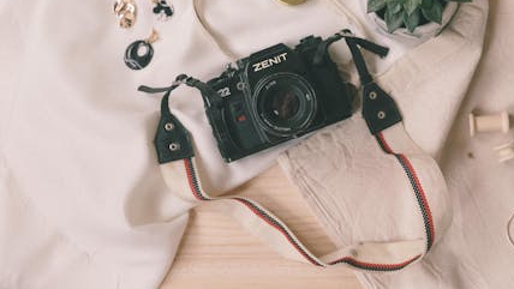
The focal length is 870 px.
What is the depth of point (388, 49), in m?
0.88
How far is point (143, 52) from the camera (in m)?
0.90
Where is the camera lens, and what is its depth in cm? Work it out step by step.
Location: (285, 103)
Edge pixels: (269, 76), (299, 131)
Size in the image = √((299 - 269)² + (131 - 76)²) = 63 px
Actual size ≈ 6.1 cm
Depth = focal length × actual size / size in the image = 870 × 6.1 / 63 = 84.2 cm
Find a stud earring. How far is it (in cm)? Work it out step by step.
Location: (141, 52)
Edge pixels: (127, 66), (157, 32)
Size in the image = √((157 - 127)² + (66 - 32)²) = 45 px
Actual size ≈ 4.7 cm
Depth = focal length × actual size / size in the image = 870 × 4.7 / 45 = 90.9 cm
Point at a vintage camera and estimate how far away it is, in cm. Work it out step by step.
Location: (275, 98)
Edge pixels: (211, 126), (338, 71)
Size in the image = √((338 - 211)² + (126 - 71)²) = 138 px
Actual size ≈ 13.4 cm
Depth = focal length × actual size / size in the image = 870 × 13.4 / 138 = 84.5 cm
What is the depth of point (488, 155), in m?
0.89
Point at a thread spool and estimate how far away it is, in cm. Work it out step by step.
Location: (489, 122)
Edge pixels: (470, 125), (508, 121)
Size in the image = √((508 - 470)² + (125 - 121)²) = 38 px
Actual size ≈ 3.8 cm
Depth = focal length × actual size / size in the image = 870 × 3.8 / 38 = 87.0 cm
